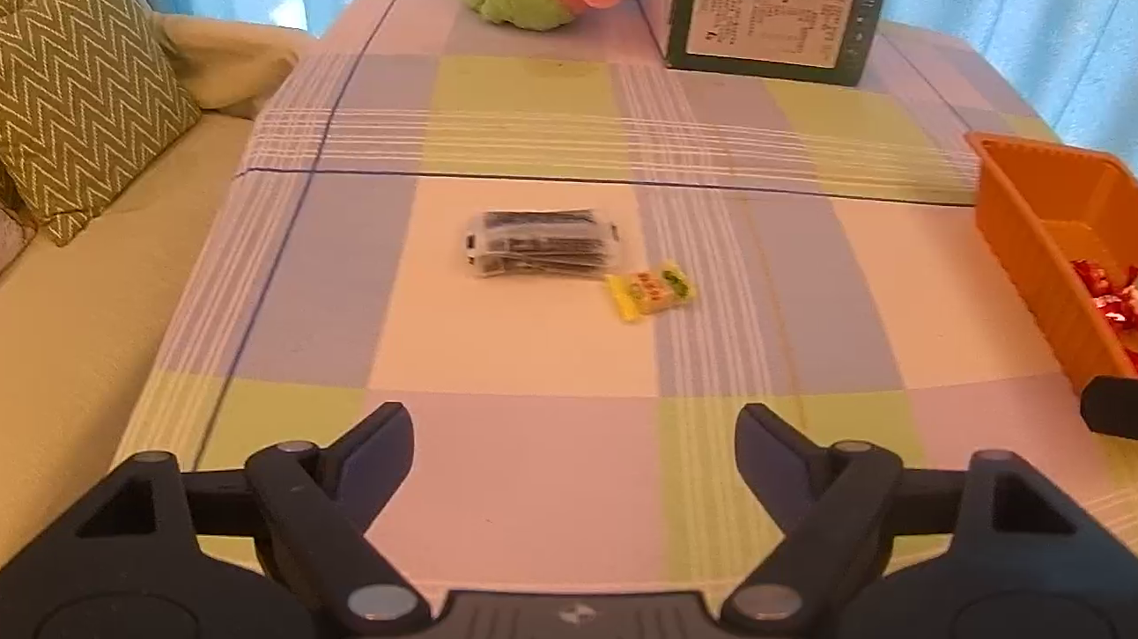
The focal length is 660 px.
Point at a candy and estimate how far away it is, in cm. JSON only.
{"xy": [644, 291], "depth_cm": 36.1}
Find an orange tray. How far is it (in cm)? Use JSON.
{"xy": [1050, 204], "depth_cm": 46.4}
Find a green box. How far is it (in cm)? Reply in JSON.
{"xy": [791, 5], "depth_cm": 54.0}
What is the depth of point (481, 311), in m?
0.356
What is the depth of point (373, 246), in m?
0.384
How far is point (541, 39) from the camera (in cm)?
59.7
